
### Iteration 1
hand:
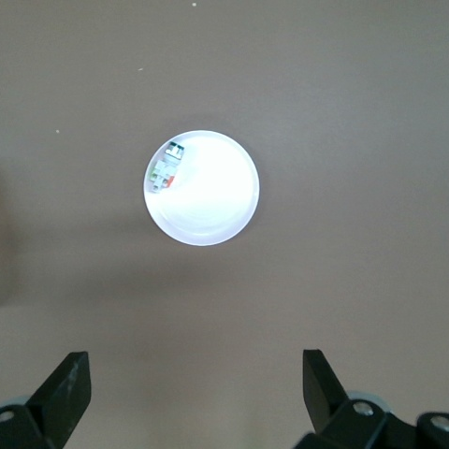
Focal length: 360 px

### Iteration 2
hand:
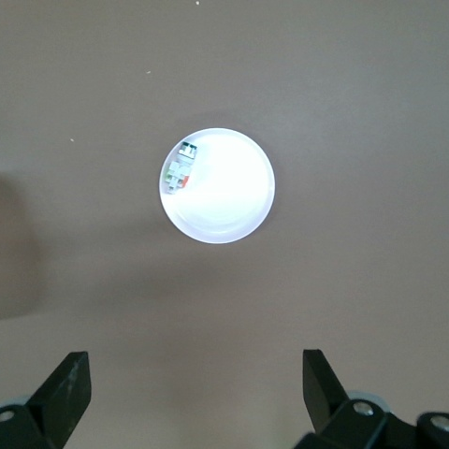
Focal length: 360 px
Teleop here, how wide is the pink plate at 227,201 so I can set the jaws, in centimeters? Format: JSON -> {"value_cm": 18.4}
